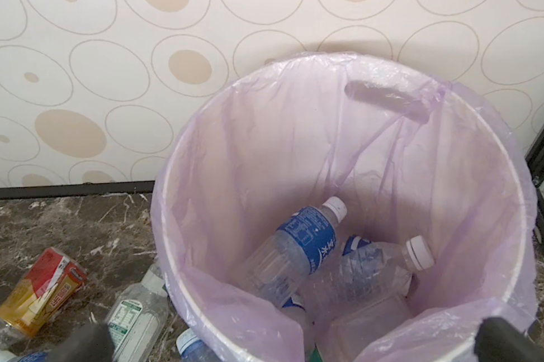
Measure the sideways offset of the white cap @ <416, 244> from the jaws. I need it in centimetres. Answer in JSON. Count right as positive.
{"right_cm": 14.4}
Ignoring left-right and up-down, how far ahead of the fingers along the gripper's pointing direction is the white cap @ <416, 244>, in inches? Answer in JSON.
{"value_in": 10.5}
